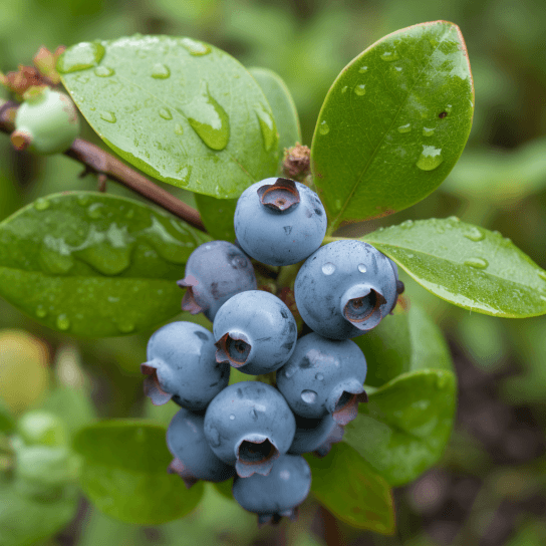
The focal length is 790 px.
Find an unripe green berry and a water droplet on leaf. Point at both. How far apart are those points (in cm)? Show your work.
Unripe green berry: pixel (46, 122), depth ≈ 12.5 cm
Water droplet on leaf: pixel (80, 57), depth ≈ 11.2 cm
Difference across the image ≈ 1.1 cm
Depth difference = 12.5 − 11.2 = 1.3 cm
Total distance = √(difference across the image² + depth difference²) = √(1.1² + 1.3²) = 1.7 cm
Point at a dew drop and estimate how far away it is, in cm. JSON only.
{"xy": [208, 119], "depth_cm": 11.4}
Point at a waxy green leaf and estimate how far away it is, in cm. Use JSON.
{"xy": [176, 109], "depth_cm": 11.3}
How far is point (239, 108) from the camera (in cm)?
11.8
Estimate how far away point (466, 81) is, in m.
0.105
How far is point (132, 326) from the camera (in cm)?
13.0
